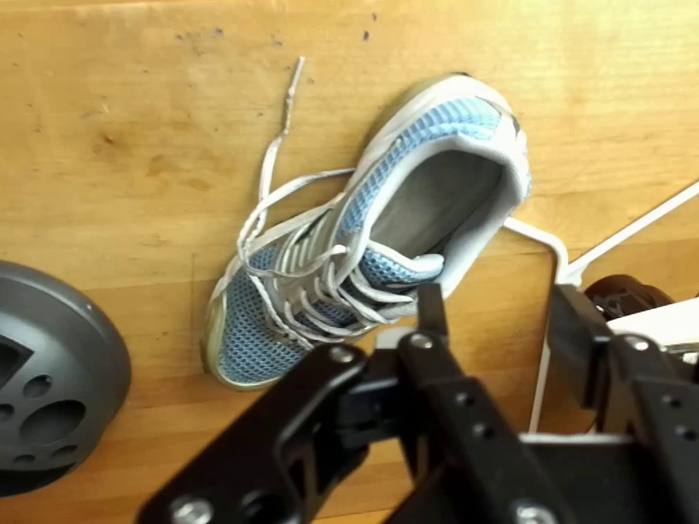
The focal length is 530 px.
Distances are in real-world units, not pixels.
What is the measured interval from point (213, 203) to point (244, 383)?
0.13m

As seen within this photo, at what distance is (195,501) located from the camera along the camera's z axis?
0.08 m

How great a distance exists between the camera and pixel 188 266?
1.295 ft

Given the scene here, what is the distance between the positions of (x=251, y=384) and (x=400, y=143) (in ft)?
0.66

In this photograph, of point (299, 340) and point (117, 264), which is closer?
point (299, 340)

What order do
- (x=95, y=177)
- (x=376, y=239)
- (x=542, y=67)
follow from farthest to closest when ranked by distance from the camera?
(x=95, y=177) > (x=542, y=67) > (x=376, y=239)

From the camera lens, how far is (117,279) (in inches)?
15.63

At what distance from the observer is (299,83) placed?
1.109ft

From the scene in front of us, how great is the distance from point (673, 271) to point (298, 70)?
332mm

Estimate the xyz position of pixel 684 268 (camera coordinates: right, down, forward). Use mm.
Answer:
(275, 6, 416)

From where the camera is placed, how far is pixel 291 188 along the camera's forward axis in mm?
363

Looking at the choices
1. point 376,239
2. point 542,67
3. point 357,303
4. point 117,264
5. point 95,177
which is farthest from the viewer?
point 117,264

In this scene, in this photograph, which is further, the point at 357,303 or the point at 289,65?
the point at 289,65

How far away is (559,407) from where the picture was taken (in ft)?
1.56

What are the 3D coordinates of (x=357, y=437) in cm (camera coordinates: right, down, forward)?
(0.2, 3.9, 11.8)

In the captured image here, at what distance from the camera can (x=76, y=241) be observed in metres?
0.38

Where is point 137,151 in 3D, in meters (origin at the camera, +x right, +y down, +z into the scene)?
(-0.134, -0.071, 0.355)

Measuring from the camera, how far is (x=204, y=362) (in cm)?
37.3

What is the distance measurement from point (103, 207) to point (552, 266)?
0.33 metres

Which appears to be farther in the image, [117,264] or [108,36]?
[117,264]

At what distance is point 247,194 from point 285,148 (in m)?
0.04

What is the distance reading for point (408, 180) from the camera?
1.030 ft

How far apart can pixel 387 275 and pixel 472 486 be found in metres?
0.20
